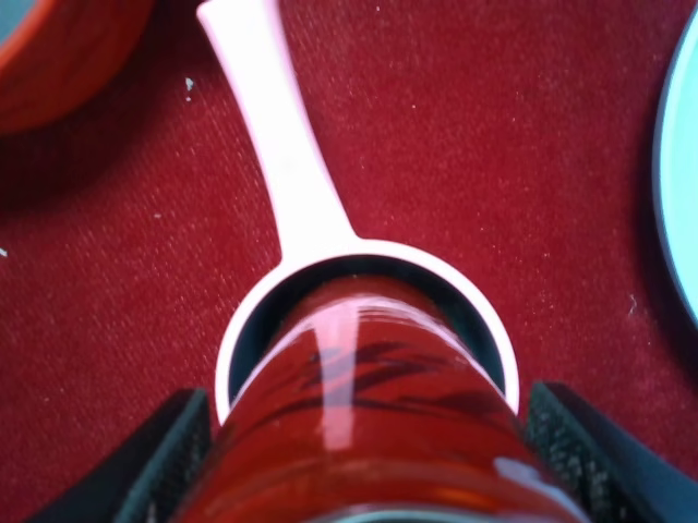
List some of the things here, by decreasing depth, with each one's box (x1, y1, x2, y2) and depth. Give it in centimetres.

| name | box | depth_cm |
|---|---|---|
| light blue plate | [653, 8, 698, 328] | 20.4 |
| orange bowl | [0, 0, 154, 135] | 19.3 |

